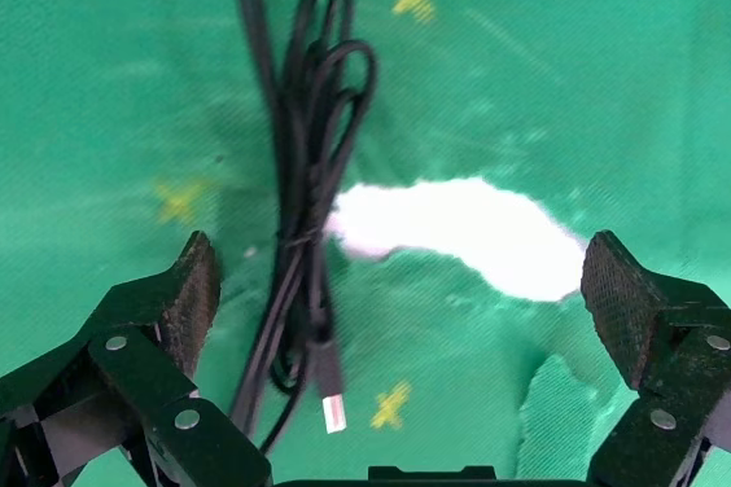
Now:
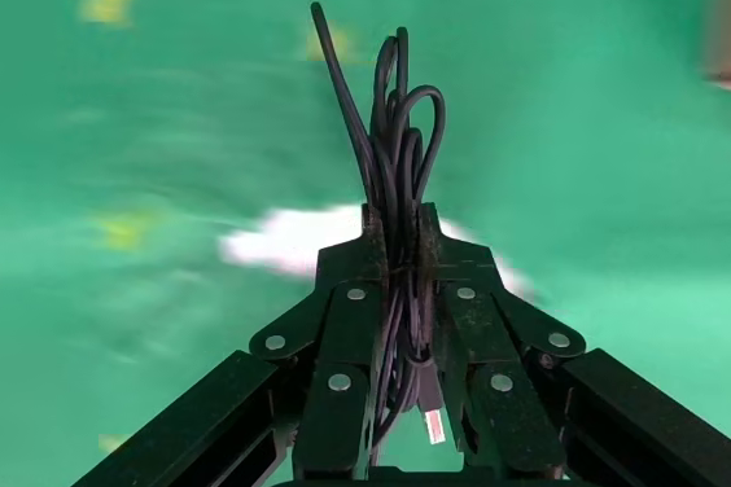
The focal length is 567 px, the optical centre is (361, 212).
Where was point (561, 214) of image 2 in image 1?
[660, 198]
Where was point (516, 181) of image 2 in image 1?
[613, 160]
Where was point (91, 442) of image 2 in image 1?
hidden
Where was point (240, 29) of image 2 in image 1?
out of view
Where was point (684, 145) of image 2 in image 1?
out of view
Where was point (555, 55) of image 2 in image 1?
[664, 17]
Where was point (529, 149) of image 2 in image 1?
[629, 124]
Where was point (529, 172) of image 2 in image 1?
[628, 150]
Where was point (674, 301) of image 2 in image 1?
out of view
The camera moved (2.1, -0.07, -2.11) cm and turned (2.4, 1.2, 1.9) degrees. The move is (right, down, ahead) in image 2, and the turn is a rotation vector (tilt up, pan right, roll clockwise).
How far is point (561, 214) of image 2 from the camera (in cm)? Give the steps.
Same point in image 1: (660, 198)
Lens distortion: small
With the camera's turn undone = (660, 198) rotated by (-2.4, -1.2, -1.9) degrees = (645, 212)
Parallax in x = 645 − 561 = 84 px
Pixels from centre = 645 − 361 = 284 px
Depth = (focal length × move right − pixels from centre × move ahead) ÷ parallax = (567 × 2.1 − 284 × (-2.11)) ÷ 84 = (1190.7 − (-599.24)) ÷ 84 = 1789.94 ÷ 84 = 21.3 cm
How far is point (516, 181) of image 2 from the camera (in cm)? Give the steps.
Same point in image 1: (613, 160)
Lens distortion: small
With the camera's turn undone = (613, 160) rotated by (-2.4, -1.2, -1.9) degrees = (597, 176)
Parallax in x = 597 − 516 = 81 px
Pixels from centre = 597 − 361 = 236 px
Depth = (focal length × move right − pixels from centre × move ahead) ÷ parallax = (567 × 2.1 − 236 × (-2.11)) ÷ 81 = (1190.7 − (-497.96)) ÷ 81 = 1688.66 ÷ 81 = 20.8 cm
